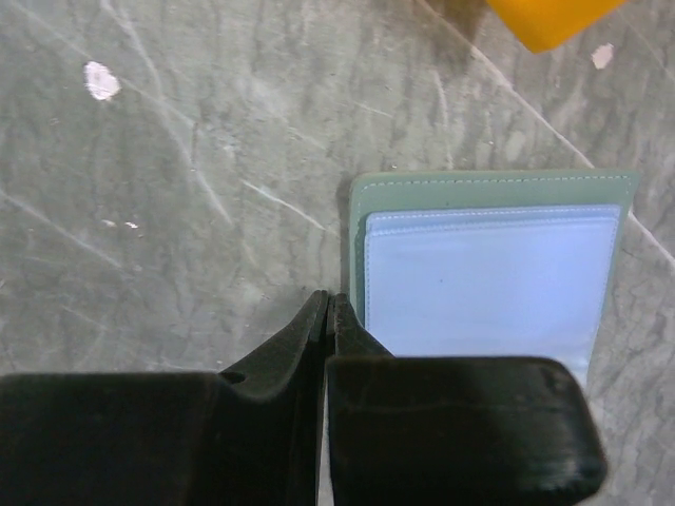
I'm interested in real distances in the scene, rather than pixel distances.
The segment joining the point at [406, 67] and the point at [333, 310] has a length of 79 mm.
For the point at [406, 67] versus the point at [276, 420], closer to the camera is the point at [276, 420].
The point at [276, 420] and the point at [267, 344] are 47 mm apart.
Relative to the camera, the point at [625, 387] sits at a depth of 186 mm.
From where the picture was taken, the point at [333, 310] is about 123 mm away.
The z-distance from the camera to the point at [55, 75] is 119 mm.
